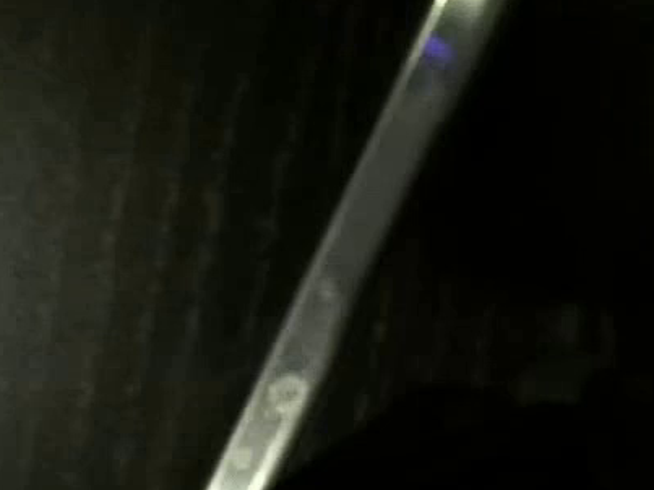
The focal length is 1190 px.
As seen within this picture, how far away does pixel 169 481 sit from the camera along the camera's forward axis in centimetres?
17.4

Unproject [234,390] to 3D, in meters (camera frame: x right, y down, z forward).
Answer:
(-0.013, 0.020, 0.170)

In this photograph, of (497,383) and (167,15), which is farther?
(497,383)

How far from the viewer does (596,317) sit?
169mm

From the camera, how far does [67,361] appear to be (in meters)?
0.166

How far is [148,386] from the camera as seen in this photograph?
0.169 meters

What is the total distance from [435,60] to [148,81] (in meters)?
0.037

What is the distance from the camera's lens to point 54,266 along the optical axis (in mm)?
162

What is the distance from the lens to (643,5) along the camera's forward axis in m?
0.153

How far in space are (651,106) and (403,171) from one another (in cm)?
3.5

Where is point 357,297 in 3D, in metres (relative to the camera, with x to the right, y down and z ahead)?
(0.004, 0.007, 0.163)

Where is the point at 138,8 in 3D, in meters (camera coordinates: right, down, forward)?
(-0.023, -0.030, 0.152)

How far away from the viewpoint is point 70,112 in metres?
0.155

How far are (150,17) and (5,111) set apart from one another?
0.022m

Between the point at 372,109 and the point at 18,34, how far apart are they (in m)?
0.045

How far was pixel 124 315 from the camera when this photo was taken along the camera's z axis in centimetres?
16.5

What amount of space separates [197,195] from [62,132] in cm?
1.9

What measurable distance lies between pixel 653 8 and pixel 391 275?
0.166ft

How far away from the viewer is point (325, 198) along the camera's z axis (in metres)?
0.162
